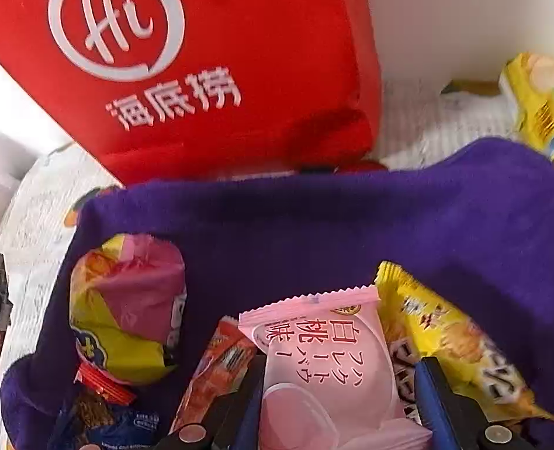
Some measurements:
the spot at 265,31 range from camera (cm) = 15.6
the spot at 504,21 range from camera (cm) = 21.0
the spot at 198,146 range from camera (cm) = 24.0
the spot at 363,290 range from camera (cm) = 13.2
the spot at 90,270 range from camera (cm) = 19.1
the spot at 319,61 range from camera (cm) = 16.8
